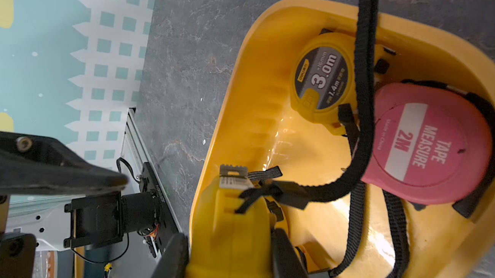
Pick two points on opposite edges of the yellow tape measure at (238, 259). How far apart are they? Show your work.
Physical span ~ 2.5 cm
Endpoints: (189, 259), (270, 259)
Span in pixels = 270 - 189 = 81 px
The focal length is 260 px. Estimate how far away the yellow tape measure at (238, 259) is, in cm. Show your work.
Depth = focal length * physical span / span in pixels = 260 * 2.5 / 81 = 8.0 cm
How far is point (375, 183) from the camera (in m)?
0.150
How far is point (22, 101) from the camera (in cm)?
58.3
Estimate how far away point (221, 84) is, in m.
0.343
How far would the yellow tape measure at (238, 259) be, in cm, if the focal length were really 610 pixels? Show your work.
Depth = focal length * physical span / span in pixels = 610 * 2.5 / 81 = 18.8 cm
